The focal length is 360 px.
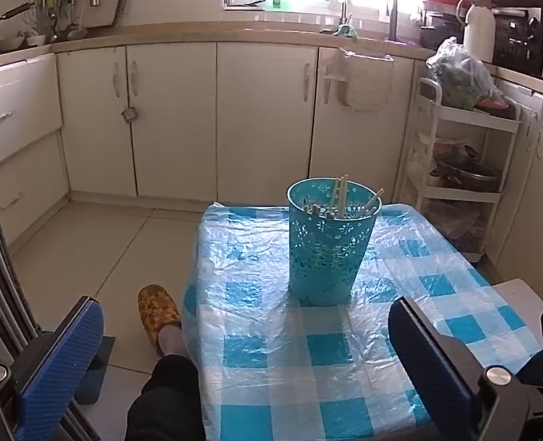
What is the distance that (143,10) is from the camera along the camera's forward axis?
1.527m

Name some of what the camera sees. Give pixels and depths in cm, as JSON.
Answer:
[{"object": "white trolley", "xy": [459, 166], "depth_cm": 113.6}, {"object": "blue-and-white checked cloth", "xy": [320, 379], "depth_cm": 40.2}, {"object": "teal perforated basket", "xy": [330, 241], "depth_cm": 45.1}]

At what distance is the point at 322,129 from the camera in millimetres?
1306

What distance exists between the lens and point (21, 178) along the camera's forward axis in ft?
3.686

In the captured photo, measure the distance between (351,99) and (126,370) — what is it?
3.563 feet

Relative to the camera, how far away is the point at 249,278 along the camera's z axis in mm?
565

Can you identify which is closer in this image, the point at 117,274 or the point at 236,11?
the point at 117,274

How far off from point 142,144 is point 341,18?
1.079 meters

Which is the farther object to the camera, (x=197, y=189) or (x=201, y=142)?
(x=197, y=189)

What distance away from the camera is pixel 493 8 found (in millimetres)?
1174

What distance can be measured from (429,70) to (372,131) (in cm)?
34.0

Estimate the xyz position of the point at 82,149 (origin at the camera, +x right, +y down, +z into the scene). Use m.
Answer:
(-0.834, -0.311, 1.392)

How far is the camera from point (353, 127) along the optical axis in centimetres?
129.0

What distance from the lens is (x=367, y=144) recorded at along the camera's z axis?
1.321 m

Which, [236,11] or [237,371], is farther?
[236,11]

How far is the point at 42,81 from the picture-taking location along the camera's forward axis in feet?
3.657

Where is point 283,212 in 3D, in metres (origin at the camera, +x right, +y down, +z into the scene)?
(0.025, -0.017, 0.744)

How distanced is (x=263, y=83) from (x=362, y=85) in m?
0.367
